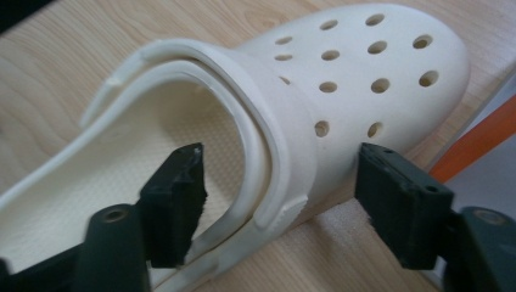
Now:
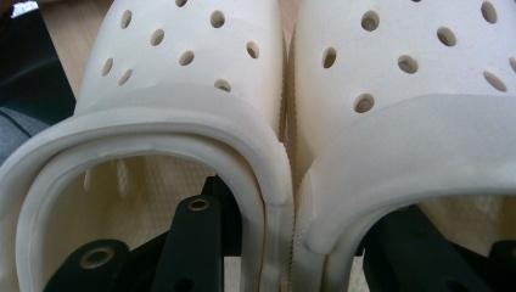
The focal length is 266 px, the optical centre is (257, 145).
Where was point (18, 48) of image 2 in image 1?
out of view
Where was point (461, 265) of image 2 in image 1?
on the gripper
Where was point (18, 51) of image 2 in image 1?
out of view
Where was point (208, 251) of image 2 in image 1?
on the gripper
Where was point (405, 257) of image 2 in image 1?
on the gripper
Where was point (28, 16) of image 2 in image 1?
out of view
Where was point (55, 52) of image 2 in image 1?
out of view
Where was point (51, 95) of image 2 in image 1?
out of view
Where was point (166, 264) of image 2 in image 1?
on the gripper
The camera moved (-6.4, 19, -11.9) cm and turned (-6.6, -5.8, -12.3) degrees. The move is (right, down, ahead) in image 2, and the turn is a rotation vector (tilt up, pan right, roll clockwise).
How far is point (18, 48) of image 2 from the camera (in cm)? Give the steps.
In image 1: out of view, so can't triangulate
Estimated depth ≈ 31.5 cm
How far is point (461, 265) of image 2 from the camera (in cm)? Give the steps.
In image 1: it moves with the camera, so can't triangulate
Estimated depth ≈ 5.1 cm
